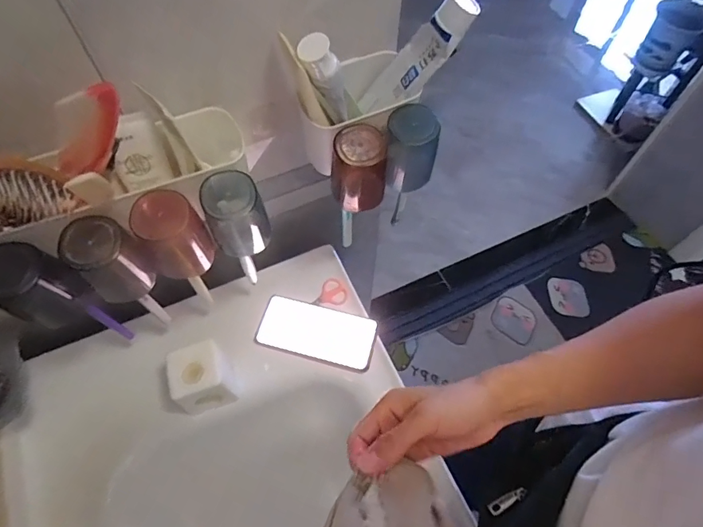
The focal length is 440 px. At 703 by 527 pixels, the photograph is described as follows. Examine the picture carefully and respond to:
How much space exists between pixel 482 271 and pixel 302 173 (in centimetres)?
109.4

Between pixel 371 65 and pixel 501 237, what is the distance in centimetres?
127.7

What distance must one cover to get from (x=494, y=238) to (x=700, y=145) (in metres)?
0.67

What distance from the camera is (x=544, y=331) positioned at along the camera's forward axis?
1452 mm

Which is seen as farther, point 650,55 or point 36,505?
point 650,55

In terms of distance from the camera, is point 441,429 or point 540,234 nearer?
point 441,429

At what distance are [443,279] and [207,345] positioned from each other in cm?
110.9

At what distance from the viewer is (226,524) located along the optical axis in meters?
0.61

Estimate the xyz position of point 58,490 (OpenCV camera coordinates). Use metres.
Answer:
(-0.350, 0.270, 0.526)

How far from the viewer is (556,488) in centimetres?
41.5

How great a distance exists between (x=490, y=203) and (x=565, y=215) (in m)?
0.27

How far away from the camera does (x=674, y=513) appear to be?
27.2 cm

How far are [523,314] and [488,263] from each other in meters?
0.21

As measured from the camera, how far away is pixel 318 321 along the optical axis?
62.8 cm

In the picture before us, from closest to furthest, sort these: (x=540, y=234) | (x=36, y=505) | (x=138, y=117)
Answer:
1. (x=138, y=117)
2. (x=36, y=505)
3. (x=540, y=234)

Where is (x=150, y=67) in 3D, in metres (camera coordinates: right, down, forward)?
(-0.196, -0.191, 0.430)

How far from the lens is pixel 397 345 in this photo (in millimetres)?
1400

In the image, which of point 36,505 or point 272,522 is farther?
point 272,522

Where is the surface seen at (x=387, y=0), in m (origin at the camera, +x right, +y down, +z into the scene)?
(0.038, -0.274, 0.459)

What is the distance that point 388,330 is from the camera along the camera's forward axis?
4.651 ft

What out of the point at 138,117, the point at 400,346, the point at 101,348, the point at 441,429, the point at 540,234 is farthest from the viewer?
the point at 540,234

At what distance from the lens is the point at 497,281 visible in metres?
1.53

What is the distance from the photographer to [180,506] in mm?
589
